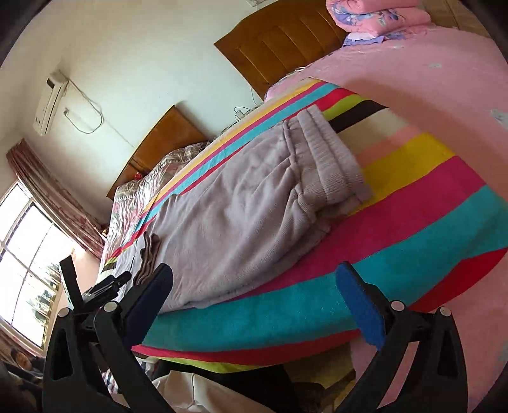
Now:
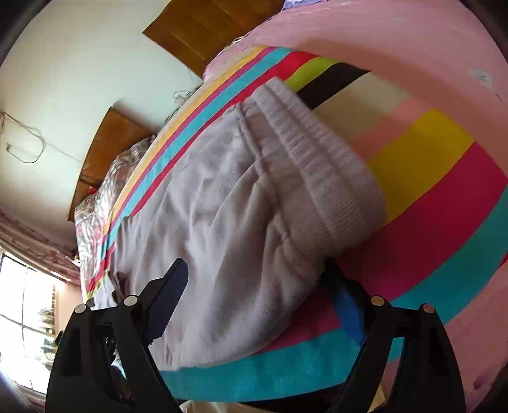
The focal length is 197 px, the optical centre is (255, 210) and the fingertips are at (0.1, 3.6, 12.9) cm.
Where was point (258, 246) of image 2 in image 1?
[281, 201]
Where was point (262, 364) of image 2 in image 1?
[256, 303]
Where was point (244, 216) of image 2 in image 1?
[278, 186]
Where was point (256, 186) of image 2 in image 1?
[288, 169]
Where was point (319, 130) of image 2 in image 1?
[333, 140]
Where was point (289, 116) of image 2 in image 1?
[317, 131]
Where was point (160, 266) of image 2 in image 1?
[198, 226]
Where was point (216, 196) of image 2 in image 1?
[259, 176]
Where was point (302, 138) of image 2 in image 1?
[322, 144]
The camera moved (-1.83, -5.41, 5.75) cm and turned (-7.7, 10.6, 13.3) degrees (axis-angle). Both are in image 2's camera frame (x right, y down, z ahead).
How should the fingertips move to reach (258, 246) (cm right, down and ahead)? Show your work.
In image 1: (281, 201)
Lens distortion: small
Corrected for the turn = (281, 201) rotated by (7.7, -10.6, -13.3) degrees = (239, 173)
Parallax in y = 173 - 246 = -73 px
Pixels from centre = 173 - 210 = -37 px
Depth = (focal length × move down - pixels from centre × move ahead) / parallax = (197 × (-5.41) - (-37) × 5.75) / (-73) = (-1065.77 - (-212.75)) / (-73) = -853.02 / (-73) = 11.7 cm
Right of the camera = (x - centre x) × depth / focal length = (258 - 255) × 11.7 / 197 = 0.2 cm
Down from the camera = (y - centre y) × depth / focal length = (246 - 210) × 11.7 / 197 = 2.1 cm
From the fingertips = (right, down, depth) - fingertips = (0.2, 2.1, 11.7) - (0.1, 3.6, 12.9) = (0.1, -1.5, -1.2) cm
Is that point where the fingertips would close? maybe
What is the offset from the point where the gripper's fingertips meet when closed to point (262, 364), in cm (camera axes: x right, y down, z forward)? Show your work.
In image 1: (256, 303)
Lens distortion: too large to triangulate
Depth ≈ 11.6 cm
Right of the camera ≈ 0.5 cm
Down from the camera ≈ 11.7 cm
From the fingertips = (right, down, depth) - fingertips = (0.5, 11.7, 11.6) - (0.1, 3.6, 12.9) = (0.4, 8.1, -1.3) cm
Is that point where the fingertips would close? no
